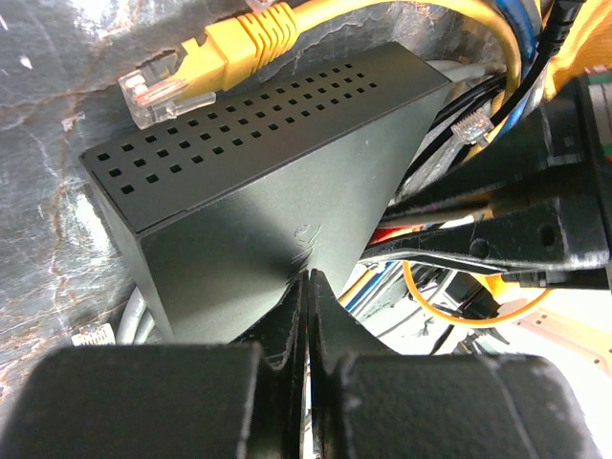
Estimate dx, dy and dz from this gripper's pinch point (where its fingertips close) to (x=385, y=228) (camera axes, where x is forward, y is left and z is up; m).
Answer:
(0.051, -0.041, 0.020)

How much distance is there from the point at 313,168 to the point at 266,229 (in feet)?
0.070

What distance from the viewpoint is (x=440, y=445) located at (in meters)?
0.029

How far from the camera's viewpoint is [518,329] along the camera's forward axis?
48.6cm

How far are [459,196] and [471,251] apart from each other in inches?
0.97

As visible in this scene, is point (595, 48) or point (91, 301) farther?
point (595, 48)

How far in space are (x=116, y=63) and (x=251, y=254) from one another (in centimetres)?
5.7

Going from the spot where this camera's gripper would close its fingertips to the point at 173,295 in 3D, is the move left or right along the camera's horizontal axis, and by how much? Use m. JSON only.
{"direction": "left", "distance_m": 0.033}

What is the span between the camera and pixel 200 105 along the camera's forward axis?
0.089 m

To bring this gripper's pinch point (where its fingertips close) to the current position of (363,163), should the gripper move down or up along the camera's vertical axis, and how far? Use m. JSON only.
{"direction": "up", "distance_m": 0.039}

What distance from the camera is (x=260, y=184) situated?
0.083m

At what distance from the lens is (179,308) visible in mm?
101

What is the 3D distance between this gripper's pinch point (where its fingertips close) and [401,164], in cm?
5.6

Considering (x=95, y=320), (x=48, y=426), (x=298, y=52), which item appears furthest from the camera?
(x=95, y=320)

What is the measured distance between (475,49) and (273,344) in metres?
0.177

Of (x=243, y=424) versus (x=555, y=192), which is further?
(x=555, y=192)

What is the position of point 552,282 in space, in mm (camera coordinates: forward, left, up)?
(160, -104, -22)

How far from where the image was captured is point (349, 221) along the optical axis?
146 millimetres

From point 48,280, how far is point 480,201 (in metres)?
0.161

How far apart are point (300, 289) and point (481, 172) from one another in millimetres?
88

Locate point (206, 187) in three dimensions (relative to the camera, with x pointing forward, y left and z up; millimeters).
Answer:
(77, 22, 9)

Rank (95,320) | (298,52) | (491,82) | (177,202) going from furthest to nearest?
1. (491,82)
2. (95,320)
3. (298,52)
4. (177,202)

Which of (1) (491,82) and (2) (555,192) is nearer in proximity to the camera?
(2) (555,192)

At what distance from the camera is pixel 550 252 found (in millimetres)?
119

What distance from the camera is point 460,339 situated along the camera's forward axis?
0.922 metres

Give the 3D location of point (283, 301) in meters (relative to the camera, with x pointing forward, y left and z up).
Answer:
(0.111, 0.008, -0.021)

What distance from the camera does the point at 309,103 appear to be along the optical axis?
0.096m
